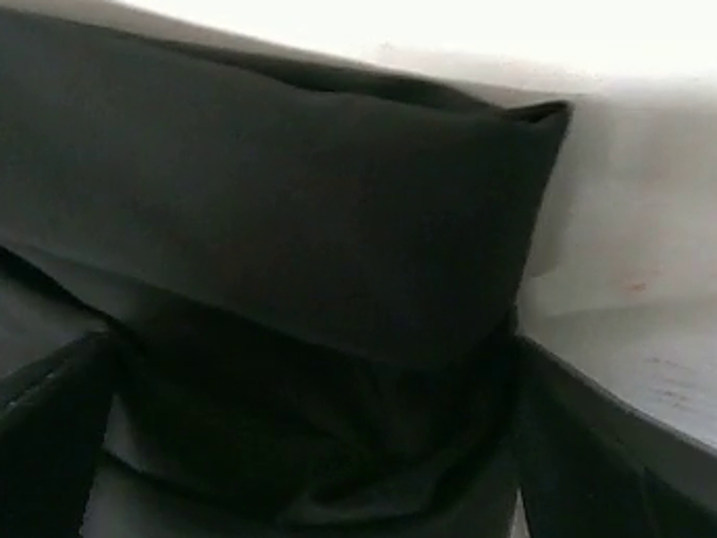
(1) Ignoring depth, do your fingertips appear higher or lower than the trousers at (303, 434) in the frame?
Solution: higher
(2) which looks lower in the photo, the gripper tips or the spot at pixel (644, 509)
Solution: the spot at pixel (644, 509)
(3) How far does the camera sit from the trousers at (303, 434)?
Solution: 13.5 cm
